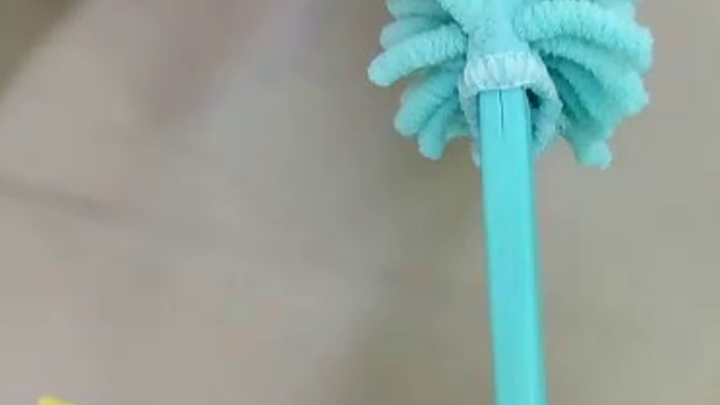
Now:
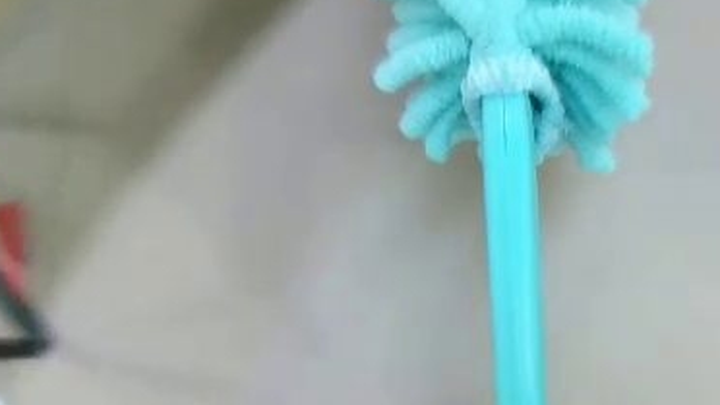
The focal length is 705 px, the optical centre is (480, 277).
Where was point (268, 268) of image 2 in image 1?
[164, 106]
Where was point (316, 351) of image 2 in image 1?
[201, 181]
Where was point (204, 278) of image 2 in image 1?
[108, 114]
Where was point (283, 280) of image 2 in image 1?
[177, 117]
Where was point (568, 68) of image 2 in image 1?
moved
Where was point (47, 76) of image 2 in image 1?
out of view
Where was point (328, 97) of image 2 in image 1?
out of view
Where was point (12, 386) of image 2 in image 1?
out of view
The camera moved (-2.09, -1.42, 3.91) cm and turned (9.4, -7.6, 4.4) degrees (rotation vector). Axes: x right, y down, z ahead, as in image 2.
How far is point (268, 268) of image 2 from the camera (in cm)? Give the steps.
Same point in image 1: (164, 106)
Lens distortion: too large to triangulate
Estimated depth ~ 28.6 cm
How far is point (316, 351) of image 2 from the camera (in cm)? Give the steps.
Same point in image 1: (201, 181)
Lens distortion: too large to triangulate
Estimated depth ~ 28.3 cm
